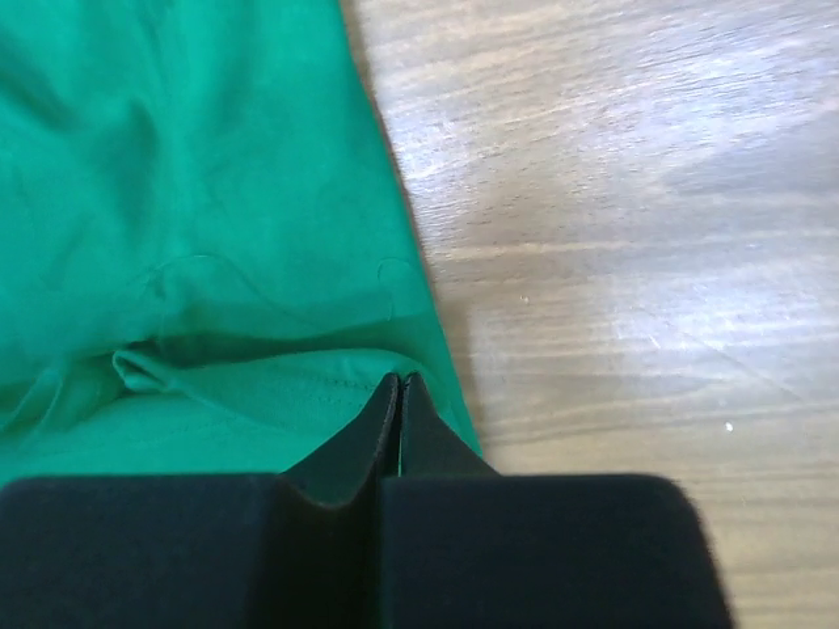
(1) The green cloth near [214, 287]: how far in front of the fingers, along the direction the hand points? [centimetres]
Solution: 5 cm more.
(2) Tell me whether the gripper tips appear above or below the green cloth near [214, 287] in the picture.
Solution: In the picture, the gripper tips are below the green cloth near [214, 287].
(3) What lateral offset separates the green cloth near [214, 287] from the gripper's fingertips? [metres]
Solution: Should be 0.07 m to the left.
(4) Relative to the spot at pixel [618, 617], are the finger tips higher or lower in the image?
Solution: The finger tips are higher in the image.
